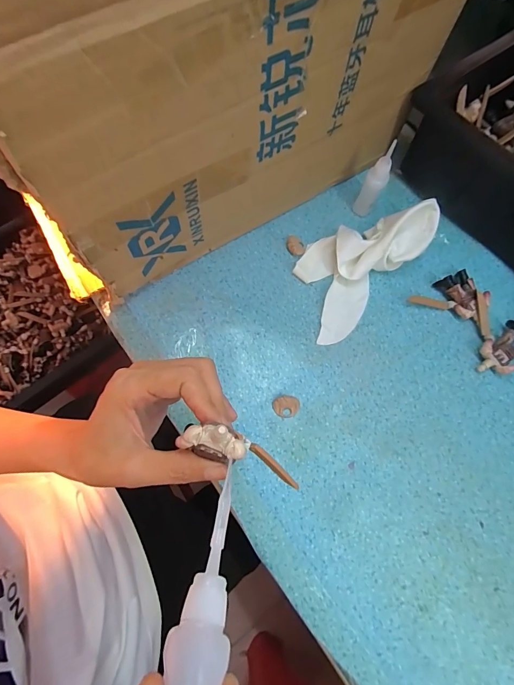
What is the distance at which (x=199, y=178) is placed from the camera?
0.896 ft

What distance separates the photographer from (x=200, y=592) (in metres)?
0.133

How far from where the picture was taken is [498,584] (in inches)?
11.44

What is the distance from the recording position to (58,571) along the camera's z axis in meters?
0.340

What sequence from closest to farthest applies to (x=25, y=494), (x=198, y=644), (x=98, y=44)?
(x=198, y=644)
(x=98, y=44)
(x=25, y=494)

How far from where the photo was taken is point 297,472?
12.36 inches

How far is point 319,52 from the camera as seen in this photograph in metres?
0.237

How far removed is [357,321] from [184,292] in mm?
180

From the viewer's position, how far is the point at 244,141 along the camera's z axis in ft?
0.868

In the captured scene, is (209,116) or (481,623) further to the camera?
(481,623)

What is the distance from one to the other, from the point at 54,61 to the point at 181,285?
219 mm

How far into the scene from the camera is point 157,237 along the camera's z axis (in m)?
0.305

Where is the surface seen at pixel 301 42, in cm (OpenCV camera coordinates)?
(2.8, -19.2, 22.2)

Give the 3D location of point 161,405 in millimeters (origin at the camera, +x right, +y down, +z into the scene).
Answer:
(-67, 44, 244)

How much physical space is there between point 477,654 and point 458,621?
2.3cm

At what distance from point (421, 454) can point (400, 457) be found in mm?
20

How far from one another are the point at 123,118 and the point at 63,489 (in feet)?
1.220

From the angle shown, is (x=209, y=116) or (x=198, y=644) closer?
(x=198, y=644)

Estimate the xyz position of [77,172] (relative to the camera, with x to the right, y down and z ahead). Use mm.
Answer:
(-104, -99, 203)

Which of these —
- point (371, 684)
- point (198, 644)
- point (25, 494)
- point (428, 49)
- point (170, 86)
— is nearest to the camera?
point (198, 644)

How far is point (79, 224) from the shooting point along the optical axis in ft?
0.763

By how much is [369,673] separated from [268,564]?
106 millimetres
